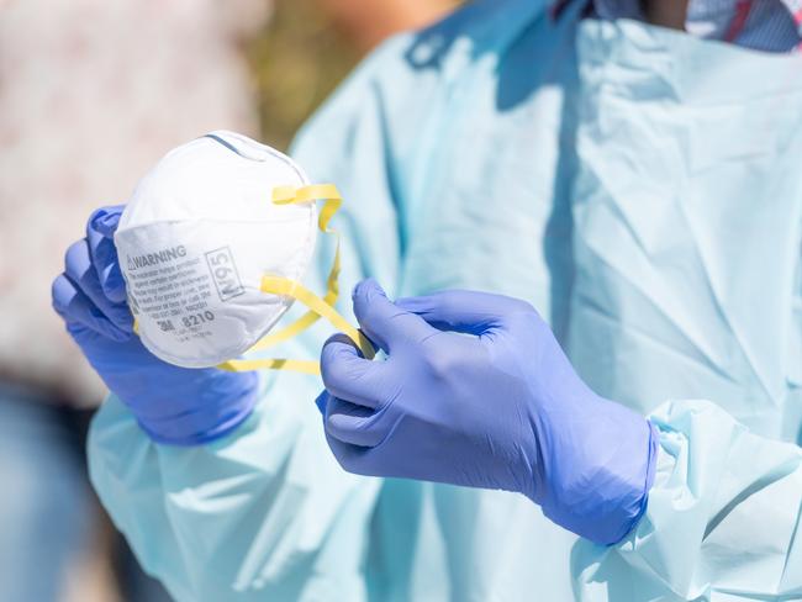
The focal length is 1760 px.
The blue nitrile glove at (484, 408) is roughly 4.2 in across.
The real width of the n95 respirator mask at (223, 253) is roughly 4.8 in.
The range from the camera to the blue nitrile glove at (484, 408) is 37.9 in.
Measured from the camera, the mask nose clip is 38.9 in away.
